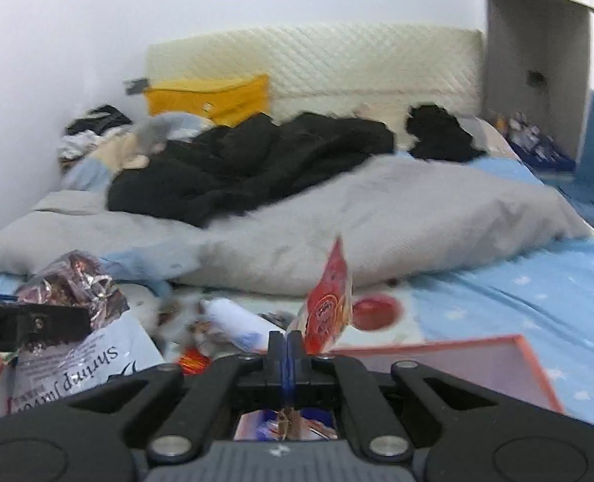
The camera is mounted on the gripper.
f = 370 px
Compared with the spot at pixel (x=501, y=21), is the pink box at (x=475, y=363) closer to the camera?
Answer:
yep
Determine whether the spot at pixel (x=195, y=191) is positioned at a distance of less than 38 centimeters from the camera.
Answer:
nope
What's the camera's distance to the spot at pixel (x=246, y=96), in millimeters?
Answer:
~1669 millimeters
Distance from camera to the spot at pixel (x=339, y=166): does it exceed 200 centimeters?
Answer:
nope
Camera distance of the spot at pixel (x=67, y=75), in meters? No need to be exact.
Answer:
~1.63 meters
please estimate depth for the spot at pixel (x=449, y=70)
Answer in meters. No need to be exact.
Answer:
~1.65 meters
